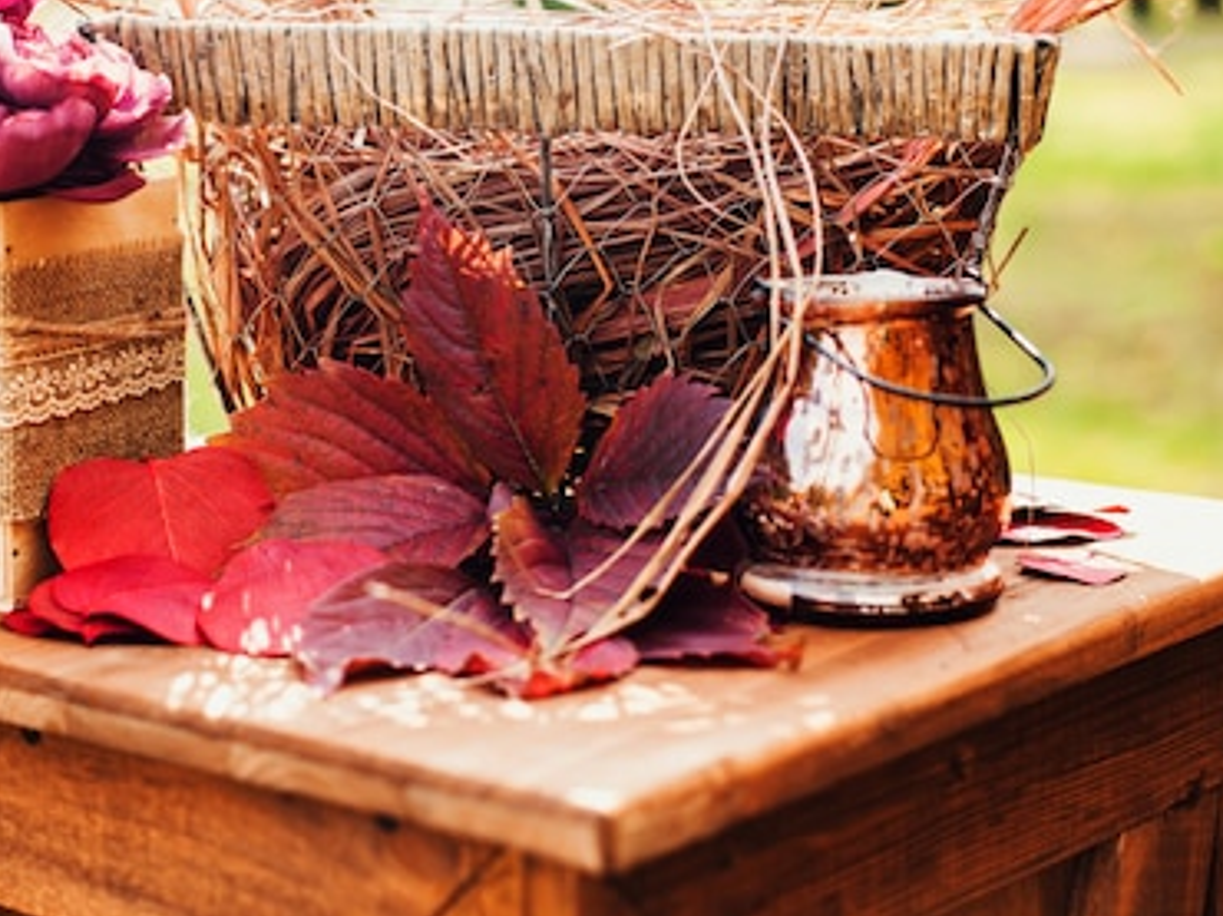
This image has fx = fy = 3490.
The copper pitcher @ (884, 454) lies at roughly 99.3 centimetres from the camera.
The copper pitcher @ (884, 454) and the wicker basket @ (573, 173) sit about 17.0 centimetres from each other.
In the depth comparison of pixel (580, 616) and pixel (365, 203), the closer one is pixel (580, 616).
Pixel (289, 517) and pixel (365, 203) are 13.7 centimetres apart.
The camera sees the wicker basket @ (573, 173) at a depth of 111.4 centimetres.
